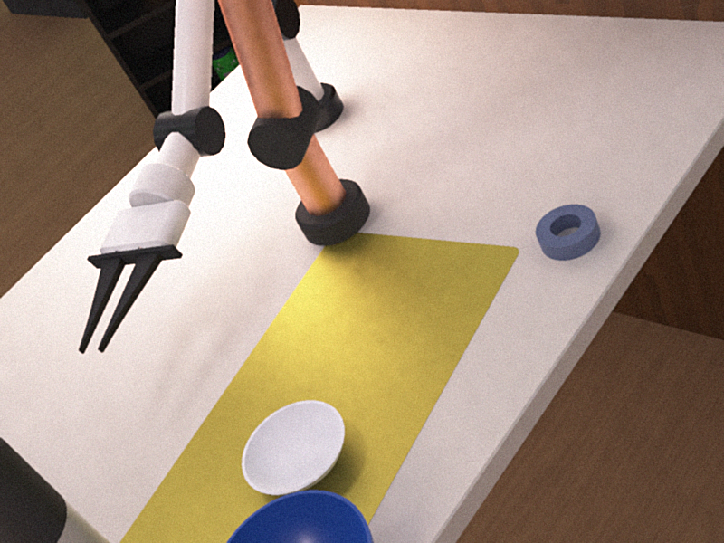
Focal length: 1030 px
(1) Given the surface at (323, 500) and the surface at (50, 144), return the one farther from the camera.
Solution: the surface at (50, 144)
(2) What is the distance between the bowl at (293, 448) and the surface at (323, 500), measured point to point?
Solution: 128 mm
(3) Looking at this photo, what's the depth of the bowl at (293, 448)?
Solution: 994 mm
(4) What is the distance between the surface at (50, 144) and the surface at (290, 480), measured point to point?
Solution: 2488 mm
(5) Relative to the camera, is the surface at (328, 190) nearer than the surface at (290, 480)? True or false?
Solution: false
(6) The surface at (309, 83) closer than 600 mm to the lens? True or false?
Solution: false
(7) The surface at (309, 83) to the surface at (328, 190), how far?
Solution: 250 mm
